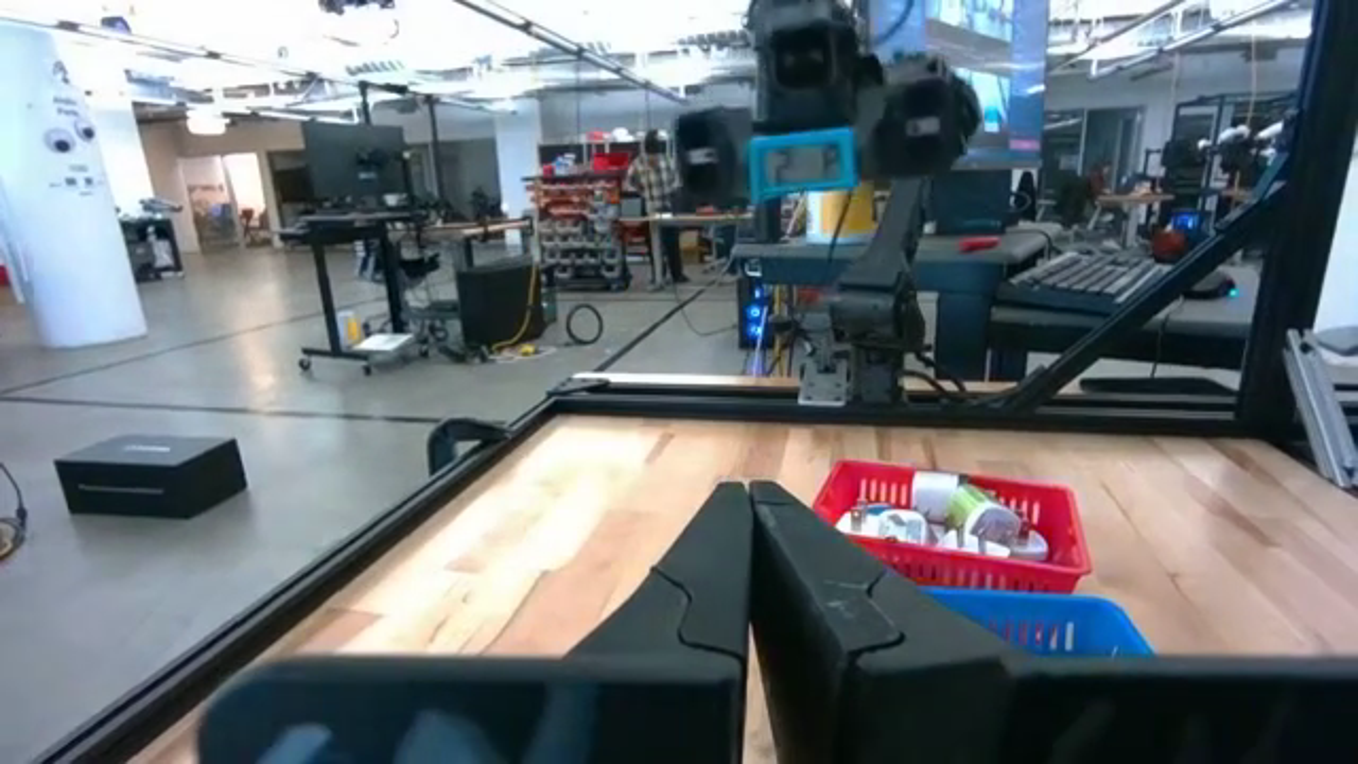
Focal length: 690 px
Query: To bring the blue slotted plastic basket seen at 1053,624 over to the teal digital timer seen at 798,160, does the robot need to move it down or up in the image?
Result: Up
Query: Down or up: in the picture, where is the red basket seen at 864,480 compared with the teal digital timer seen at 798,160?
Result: Down
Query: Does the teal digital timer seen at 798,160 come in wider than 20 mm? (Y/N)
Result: Y
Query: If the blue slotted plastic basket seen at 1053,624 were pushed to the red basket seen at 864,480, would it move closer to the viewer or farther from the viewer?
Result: Farther
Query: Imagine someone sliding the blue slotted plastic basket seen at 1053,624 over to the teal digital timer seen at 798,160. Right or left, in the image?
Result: Left
